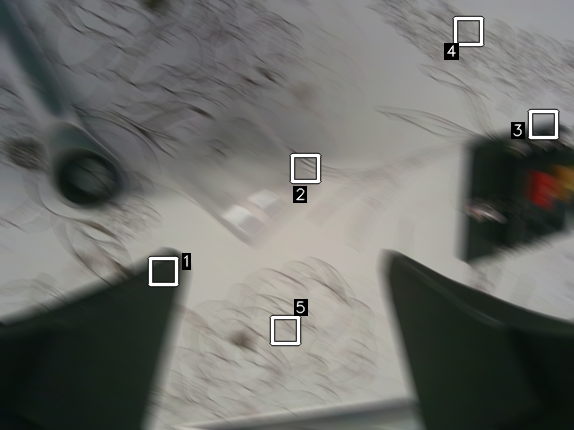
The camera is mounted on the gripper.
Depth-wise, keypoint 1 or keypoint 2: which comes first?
Keypoint 1
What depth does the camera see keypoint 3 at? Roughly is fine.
Around 223 millimeters
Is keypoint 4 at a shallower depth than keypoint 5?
Yep
